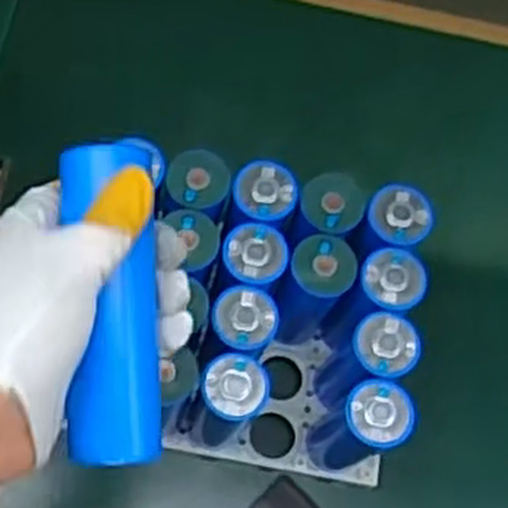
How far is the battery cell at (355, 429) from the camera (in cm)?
56.2
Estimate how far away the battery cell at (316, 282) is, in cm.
58.6
